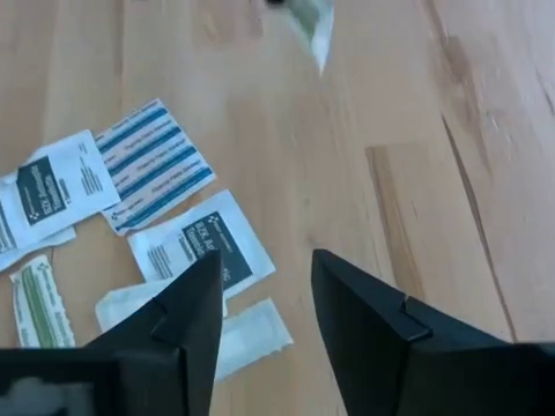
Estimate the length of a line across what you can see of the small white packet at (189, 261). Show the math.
True span ~ 5.5 cm
Opposite edges: (148, 281), (252, 231)
Apparent span = sqrt((252 - 148)**2 + (281 - 231)**2) = 115 px
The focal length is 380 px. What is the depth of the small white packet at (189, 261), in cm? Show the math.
Depth = focal length * true span / apparent span = 380 * 5.5 / 115 = 18.2 cm
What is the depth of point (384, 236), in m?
0.179
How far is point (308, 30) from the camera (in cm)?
22.3
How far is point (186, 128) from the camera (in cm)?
20.8
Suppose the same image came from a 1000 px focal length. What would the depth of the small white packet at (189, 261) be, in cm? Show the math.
Depth = focal length * true span / apparent span = 1000 * 5.5 / 115 = 47.8 cm
